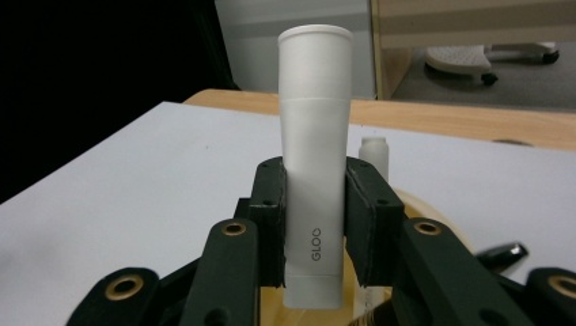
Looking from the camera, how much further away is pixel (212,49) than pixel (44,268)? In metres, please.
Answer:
roughly 1.05 meters
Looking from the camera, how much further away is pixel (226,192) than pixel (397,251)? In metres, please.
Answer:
roughly 0.24 meters
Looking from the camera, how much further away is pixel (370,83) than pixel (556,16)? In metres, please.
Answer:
roughly 0.45 meters
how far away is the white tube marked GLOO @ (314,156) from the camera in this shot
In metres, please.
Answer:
roughly 0.09 meters
